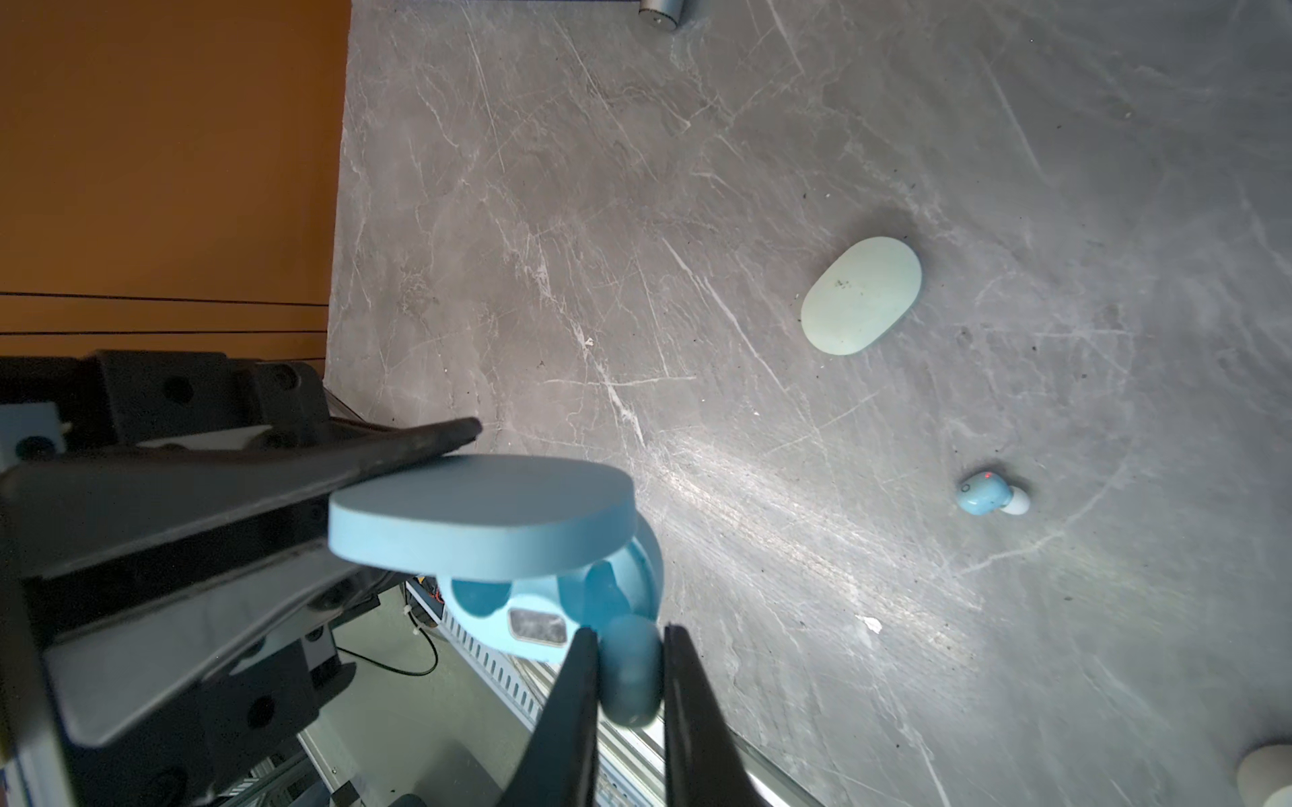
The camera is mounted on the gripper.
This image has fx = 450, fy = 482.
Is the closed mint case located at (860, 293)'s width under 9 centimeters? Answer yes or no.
yes
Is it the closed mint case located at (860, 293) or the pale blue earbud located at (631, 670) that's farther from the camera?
the closed mint case
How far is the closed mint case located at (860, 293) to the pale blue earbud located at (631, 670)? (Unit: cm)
20.0 centimeters
